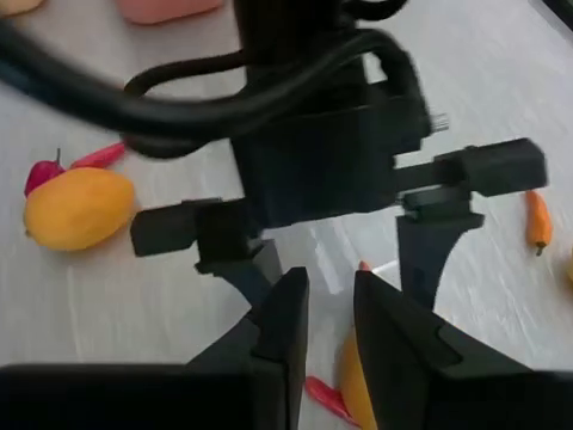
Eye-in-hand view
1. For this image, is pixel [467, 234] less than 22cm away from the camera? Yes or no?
no
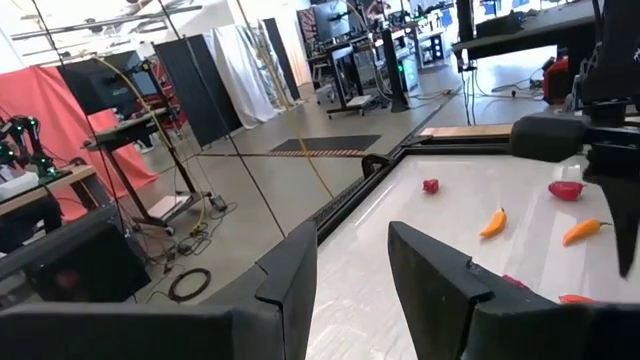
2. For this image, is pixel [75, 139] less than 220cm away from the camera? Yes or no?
no
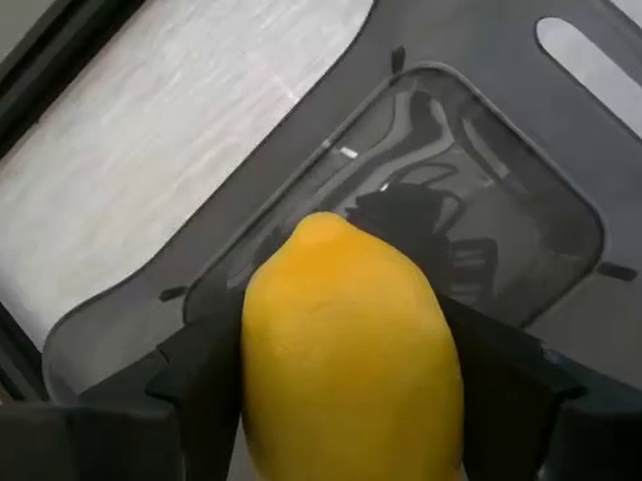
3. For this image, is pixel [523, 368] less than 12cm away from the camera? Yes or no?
yes
